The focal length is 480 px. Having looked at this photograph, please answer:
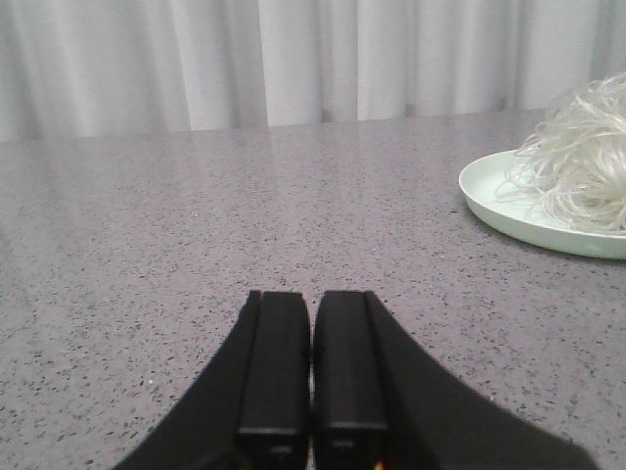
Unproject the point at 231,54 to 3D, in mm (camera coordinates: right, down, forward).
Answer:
(-121, -233, 706)

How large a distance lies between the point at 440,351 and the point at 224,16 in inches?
23.59

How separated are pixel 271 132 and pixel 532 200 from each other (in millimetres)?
379

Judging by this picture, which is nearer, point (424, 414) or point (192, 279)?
point (424, 414)

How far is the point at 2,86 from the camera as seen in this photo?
69.9cm

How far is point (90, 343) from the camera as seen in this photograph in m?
0.257

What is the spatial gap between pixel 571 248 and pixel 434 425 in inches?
10.87

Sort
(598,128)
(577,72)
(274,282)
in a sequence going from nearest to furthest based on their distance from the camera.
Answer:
(274,282)
(598,128)
(577,72)

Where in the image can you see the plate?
(489, 201)

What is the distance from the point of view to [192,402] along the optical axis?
0.238 ft

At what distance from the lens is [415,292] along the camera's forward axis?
0.914ft

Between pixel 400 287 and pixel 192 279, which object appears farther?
pixel 192 279

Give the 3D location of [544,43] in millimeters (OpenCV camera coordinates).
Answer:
(316, -232, 663)

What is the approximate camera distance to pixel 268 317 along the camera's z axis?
0.101 m

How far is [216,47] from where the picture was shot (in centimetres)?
68.5

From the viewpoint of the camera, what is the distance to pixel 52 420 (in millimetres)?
209

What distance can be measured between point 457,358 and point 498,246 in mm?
122

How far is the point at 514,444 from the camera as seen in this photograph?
0.061 m
